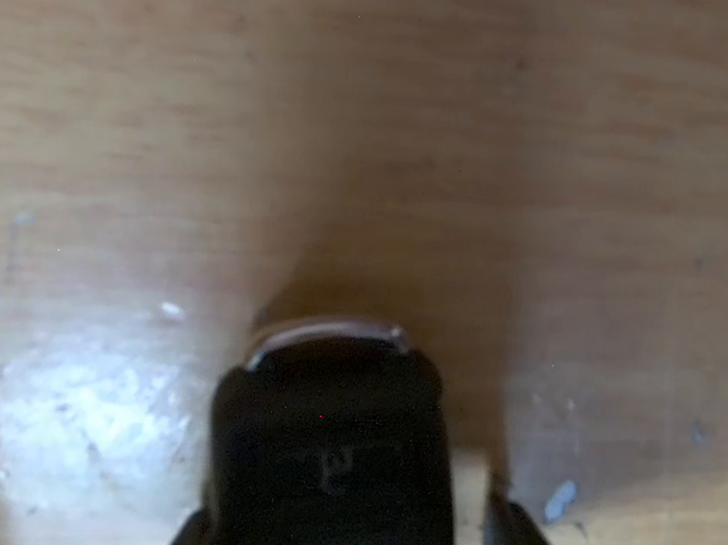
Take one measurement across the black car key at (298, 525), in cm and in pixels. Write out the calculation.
Real size ~ 3.1 cm
Opposite edges: (217, 529), (451, 519)
Size in pixels = sqrt((451 - 217)**2 + (529 - 519)**2) = 234 px
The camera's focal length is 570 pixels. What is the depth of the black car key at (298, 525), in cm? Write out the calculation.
Depth = focal length * real size / size in pixels = 570 * 3.1 / 234 = 7.6 cm
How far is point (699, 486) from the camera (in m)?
0.096
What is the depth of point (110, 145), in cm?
7.5
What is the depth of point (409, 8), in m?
0.071
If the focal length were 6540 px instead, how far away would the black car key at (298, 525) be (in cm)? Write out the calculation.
Depth = focal length * real size / size in pixels = 6540 * 3.1 / 234 = 86.6 cm
